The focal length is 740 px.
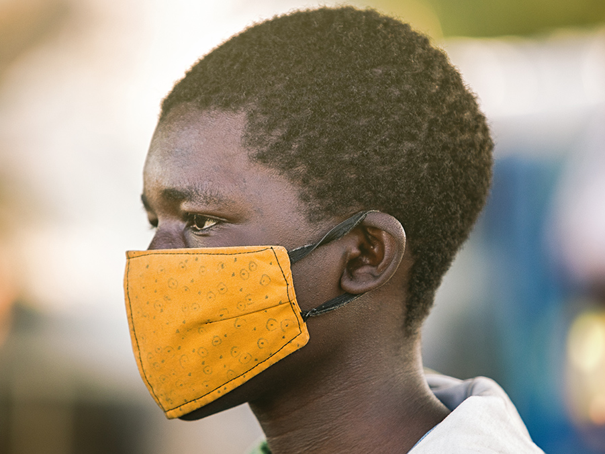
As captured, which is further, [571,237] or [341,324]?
[571,237]

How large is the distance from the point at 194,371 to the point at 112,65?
13.9ft

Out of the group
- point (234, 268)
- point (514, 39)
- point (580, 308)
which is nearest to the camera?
point (234, 268)

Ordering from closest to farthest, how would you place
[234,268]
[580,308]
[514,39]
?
[234,268] < [580,308] < [514,39]

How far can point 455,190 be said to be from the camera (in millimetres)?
2036

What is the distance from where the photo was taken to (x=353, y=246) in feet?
6.23

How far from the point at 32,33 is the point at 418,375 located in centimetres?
484

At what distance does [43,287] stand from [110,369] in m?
0.80

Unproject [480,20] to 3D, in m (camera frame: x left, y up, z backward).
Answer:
(-1.28, 1.48, -5.29)

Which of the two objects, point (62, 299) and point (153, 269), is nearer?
point (153, 269)

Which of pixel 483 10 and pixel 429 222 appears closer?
pixel 429 222

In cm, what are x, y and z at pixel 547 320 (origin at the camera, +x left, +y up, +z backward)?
(-143, -54, -431)

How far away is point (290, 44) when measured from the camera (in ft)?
6.62

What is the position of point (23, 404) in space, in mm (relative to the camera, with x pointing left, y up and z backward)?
(2143, -1366, -5702)

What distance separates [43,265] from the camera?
18.4 ft

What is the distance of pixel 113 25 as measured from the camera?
224 inches

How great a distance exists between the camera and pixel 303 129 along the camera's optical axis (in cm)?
190

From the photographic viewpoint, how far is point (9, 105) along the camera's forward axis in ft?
18.7

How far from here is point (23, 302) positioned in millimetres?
5581

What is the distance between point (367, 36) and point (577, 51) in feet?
10.8

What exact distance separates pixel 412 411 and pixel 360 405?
0.15 m

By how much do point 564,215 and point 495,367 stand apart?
3.37ft

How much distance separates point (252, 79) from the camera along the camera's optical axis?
1963 millimetres
